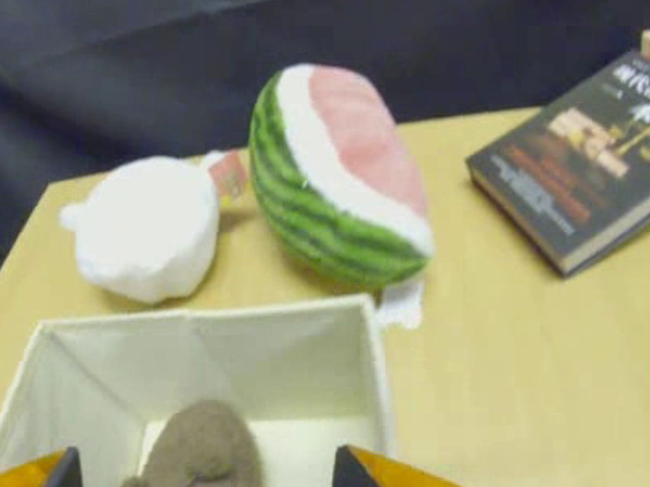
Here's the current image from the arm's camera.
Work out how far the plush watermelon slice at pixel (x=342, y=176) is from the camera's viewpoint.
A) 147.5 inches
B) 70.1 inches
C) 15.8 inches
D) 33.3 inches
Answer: C
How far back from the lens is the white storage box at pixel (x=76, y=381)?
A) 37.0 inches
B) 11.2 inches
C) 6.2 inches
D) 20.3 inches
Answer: B
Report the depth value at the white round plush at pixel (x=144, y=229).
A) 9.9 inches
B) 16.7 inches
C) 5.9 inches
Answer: B
